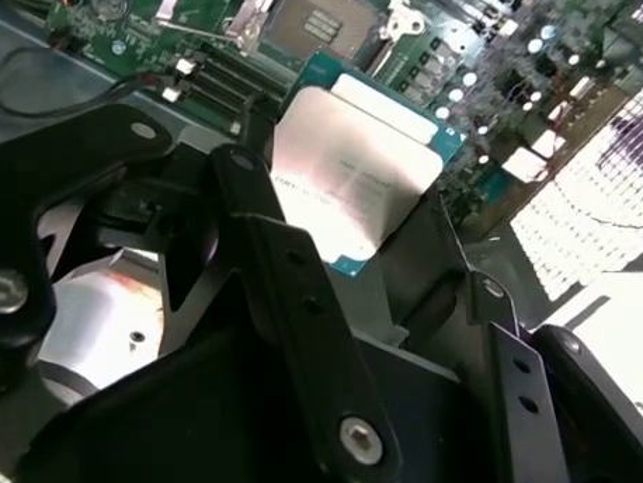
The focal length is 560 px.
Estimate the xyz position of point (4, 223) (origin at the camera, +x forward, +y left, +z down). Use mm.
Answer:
(73, 43, -2)

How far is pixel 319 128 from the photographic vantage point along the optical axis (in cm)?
14.4

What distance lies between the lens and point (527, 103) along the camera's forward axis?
344mm

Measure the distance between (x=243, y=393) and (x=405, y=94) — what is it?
29.5cm

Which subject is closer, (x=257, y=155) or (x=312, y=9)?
(x=257, y=155)

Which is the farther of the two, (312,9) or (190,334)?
(312,9)

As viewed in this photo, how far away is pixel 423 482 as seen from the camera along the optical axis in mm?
75

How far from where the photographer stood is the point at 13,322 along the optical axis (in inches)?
2.47

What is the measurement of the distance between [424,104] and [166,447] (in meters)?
0.313

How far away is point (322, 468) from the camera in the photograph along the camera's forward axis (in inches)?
2.44

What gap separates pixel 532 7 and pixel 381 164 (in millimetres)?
226

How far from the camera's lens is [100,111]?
0.350 feet

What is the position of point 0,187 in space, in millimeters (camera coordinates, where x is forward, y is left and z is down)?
(78, 47, -8)

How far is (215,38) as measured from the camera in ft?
1.035

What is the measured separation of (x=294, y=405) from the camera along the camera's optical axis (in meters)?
0.068

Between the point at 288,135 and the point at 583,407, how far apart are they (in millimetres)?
90

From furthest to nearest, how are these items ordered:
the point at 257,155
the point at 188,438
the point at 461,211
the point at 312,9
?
1. the point at 461,211
2. the point at 312,9
3. the point at 257,155
4. the point at 188,438

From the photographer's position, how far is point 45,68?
0.964ft

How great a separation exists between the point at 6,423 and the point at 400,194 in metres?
0.111

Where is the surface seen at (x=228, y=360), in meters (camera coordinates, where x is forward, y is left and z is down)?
(0.077, 0.013, 0.016)

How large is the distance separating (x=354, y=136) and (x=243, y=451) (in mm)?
96

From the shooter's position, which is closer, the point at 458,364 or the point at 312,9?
the point at 458,364

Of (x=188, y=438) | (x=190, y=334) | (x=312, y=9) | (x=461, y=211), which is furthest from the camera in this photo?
(x=461, y=211)
